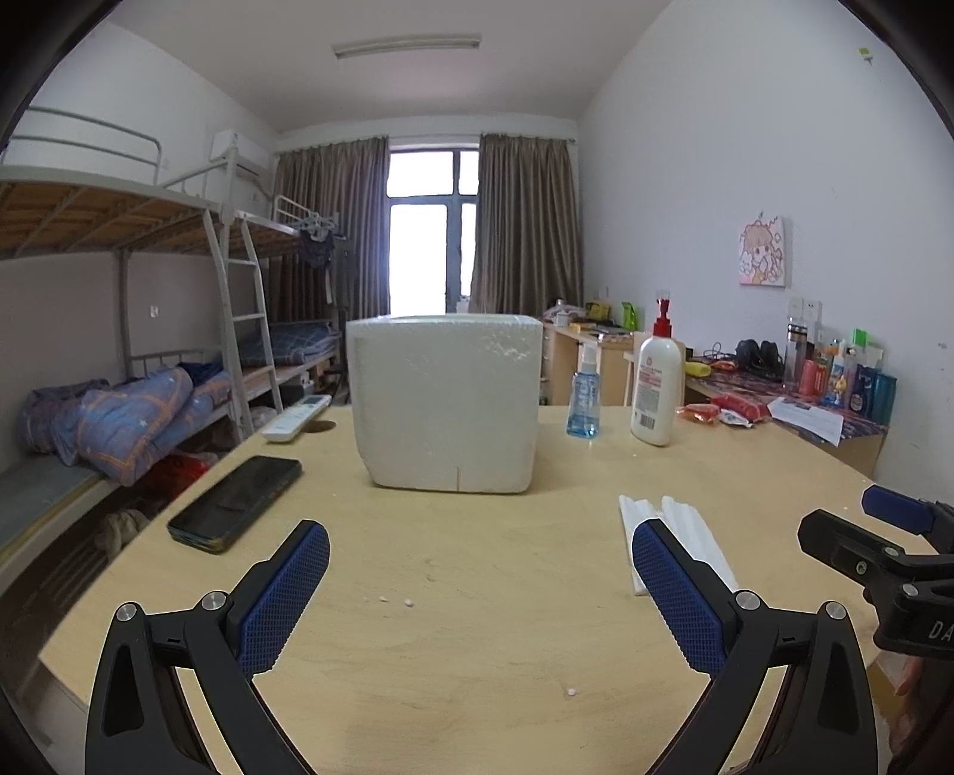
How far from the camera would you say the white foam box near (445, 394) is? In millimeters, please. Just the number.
320

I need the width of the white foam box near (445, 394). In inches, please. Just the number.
6.6

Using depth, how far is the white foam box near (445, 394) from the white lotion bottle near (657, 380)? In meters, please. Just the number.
0.293

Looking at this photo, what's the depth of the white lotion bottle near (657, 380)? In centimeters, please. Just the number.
44.4

